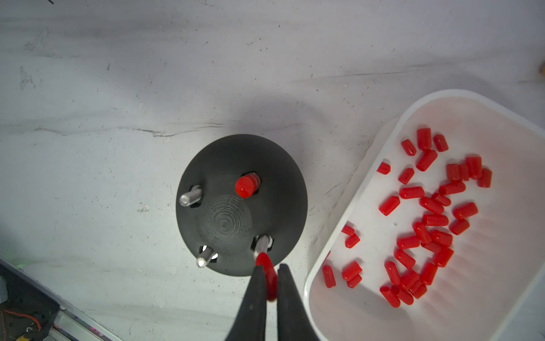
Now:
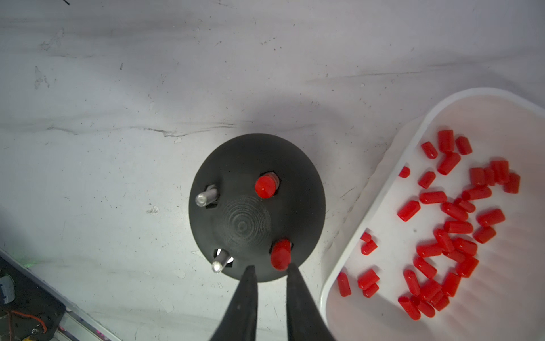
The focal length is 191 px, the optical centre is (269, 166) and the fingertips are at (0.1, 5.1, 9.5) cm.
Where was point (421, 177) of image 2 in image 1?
[401, 173]
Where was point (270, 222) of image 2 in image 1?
[251, 220]
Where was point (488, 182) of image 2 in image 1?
[462, 177]
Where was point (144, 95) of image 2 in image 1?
[132, 95]
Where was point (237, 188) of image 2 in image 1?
[219, 188]
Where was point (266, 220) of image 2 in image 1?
[247, 218]
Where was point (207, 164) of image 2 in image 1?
[192, 165]
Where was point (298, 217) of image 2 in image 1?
[278, 215]
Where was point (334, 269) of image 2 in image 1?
[316, 262]
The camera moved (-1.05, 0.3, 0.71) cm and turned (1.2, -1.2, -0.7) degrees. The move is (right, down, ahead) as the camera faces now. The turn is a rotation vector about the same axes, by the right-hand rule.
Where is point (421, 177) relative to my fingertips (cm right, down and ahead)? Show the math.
In image 1: (401, 173)
Lens distortion: small
With the camera's turn undone = (401, 173) rotated by (-1.2, 1.2, 0.7) degrees = (407, 179)
Disparity in x = 407 - 421 = -14 px
Pixels from centre = 407 - 269 = 138 px
Depth = (focal length · move right - pixels from centre · move ahead) / disparity = (191 · (-1.05) - 138 · 0.71) / (-14) = (-200.55 - 97.98) / (-14) = -298.53 / (-14) = 21.3 cm
Right of the camera = (x - centre x) · depth / focal length = (421 - 269) · 21.3 / 191 = 17.0 cm
Down from the camera = (y - centre y) · depth / focal length = (177 - 166) · 21.3 / 191 = 1.2 cm
Offset = (right, down, depth) - fingertips = (17.0, 1.2, 21.3) - (0.1, 5.1, 9.5) = (16.9, -3.9, 11.8) cm
Between the fingers? no
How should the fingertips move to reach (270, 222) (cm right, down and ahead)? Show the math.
In image 1: (251, 220)
Lens distortion: small
With the camera's turn undone = (251, 220) rotated by (-1.2, 1.2, 0.7) degrees = (254, 224)
Disparity in x = 254 - 270 = -16 px
Pixels from centre = 254 - 269 = -15 px
Depth = (focal length · move right - pixels from centre · move ahead) / disparity = (191 · (-1.05) - (-15) · 0.71) / (-16) = (-200.55 - (-10.65)) / (-16) = -189.9 / (-16) = 11.9 cm
Right of the camera ≈ 0.1 cm
Down from the camera ≈ 3.3 cm
Offset = (right, down, depth) - fingertips = (0.1, 3.3, 11.9) - (0.1, 5.1, 9.5) = (0.0, -1.8, 2.4) cm
Between the fingers? no
